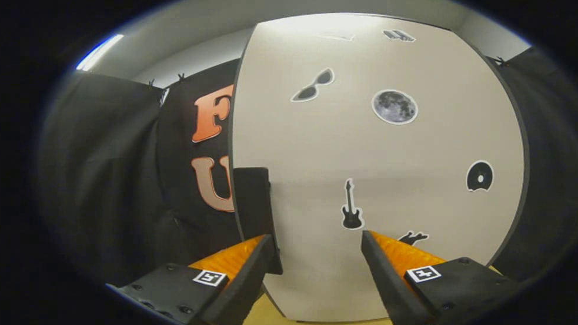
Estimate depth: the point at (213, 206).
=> 33.4 inches
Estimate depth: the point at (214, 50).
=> 49.7 inches
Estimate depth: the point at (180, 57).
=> 53.0 inches
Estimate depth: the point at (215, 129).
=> 33.3 inches
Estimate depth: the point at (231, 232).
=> 32.7 inches
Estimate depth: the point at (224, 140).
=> 32.6 inches
